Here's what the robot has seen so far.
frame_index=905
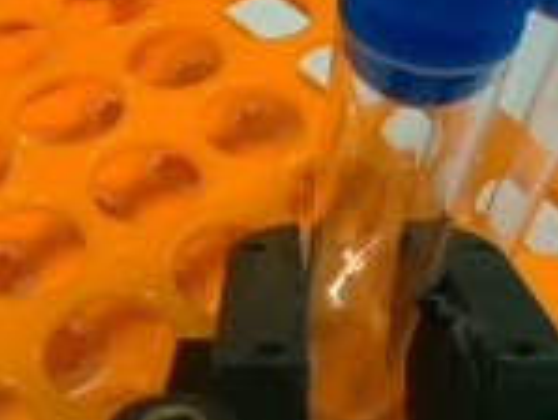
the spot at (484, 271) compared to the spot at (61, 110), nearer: spot at (484, 271)
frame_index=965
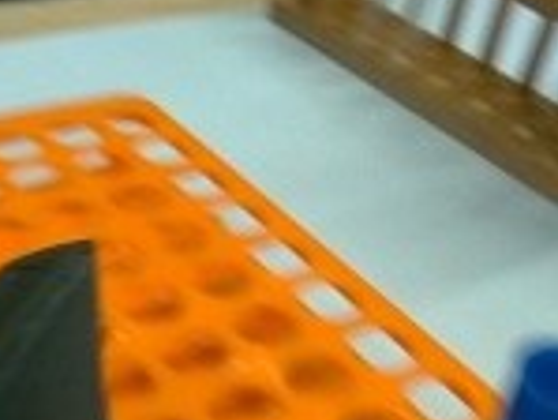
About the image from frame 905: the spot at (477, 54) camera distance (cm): 6.2
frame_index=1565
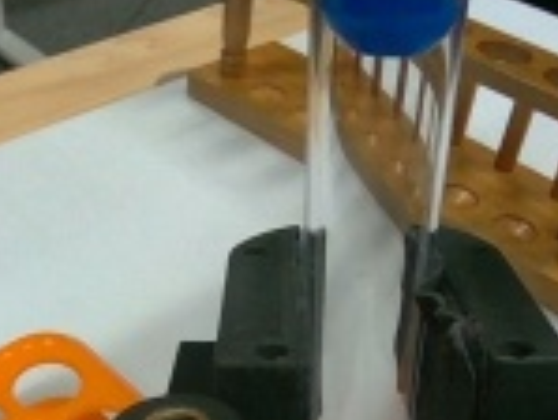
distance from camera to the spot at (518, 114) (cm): 37.3
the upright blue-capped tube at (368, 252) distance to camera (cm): 7.4
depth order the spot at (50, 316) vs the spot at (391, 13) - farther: spot at (50, 316)
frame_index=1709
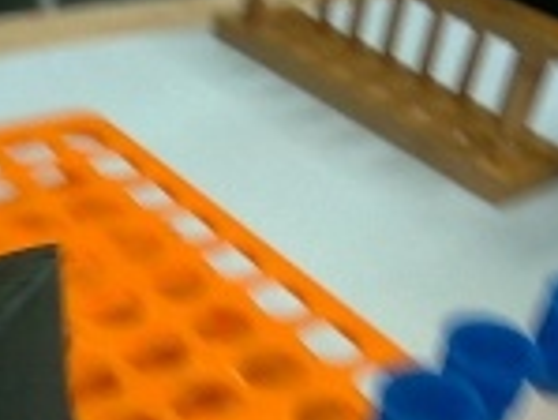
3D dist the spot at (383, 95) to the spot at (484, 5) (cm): 8.7
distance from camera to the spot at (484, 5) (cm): 40.9
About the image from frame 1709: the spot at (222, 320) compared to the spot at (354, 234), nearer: spot at (222, 320)
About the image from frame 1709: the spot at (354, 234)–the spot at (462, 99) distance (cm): 15.1
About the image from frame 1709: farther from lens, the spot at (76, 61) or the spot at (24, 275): spot at (76, 61)
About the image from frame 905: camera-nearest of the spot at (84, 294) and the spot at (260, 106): spot at (84, 294)
